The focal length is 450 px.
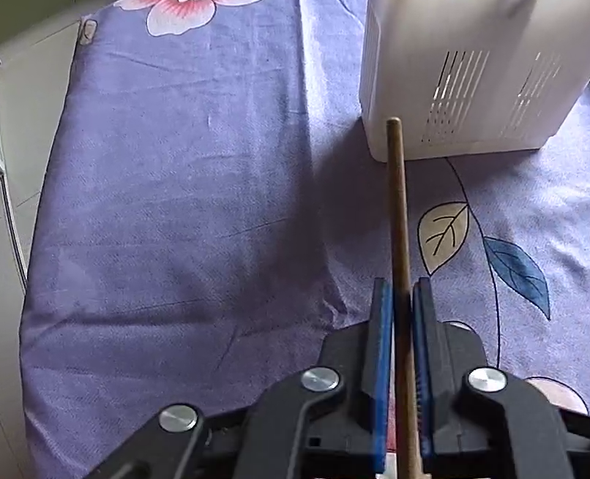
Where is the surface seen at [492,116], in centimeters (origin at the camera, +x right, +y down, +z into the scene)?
(11.6, -7.2, 24.1)

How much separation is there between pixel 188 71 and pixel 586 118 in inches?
12.60

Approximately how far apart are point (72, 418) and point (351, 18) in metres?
0.363

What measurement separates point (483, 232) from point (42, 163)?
1337 millimetres

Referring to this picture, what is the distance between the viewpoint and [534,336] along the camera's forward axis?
221 millimetres

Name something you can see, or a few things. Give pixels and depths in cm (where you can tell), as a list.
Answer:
- white utensil holder (477, 33): 18.3 cm
- worktop (199, 172): 28.4 cm
- wooden chopstick (400, 208)

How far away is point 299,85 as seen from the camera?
314mm

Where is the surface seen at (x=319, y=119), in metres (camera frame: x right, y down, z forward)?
(0.015, -0.081, 0.298)

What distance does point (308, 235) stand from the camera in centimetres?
25.9

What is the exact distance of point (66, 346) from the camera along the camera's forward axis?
233 mm

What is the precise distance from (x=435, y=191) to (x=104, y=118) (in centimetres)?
24.5

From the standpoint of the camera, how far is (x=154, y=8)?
1.240 ft

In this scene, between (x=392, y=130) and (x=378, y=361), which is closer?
(x=378, y=361)

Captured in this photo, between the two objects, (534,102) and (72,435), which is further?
(534,102)

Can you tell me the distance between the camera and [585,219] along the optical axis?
251mm

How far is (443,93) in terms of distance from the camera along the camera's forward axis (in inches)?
8.73

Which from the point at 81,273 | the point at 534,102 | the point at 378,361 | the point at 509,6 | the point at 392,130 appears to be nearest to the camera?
the point at 378,361

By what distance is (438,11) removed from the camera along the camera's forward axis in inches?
6.75
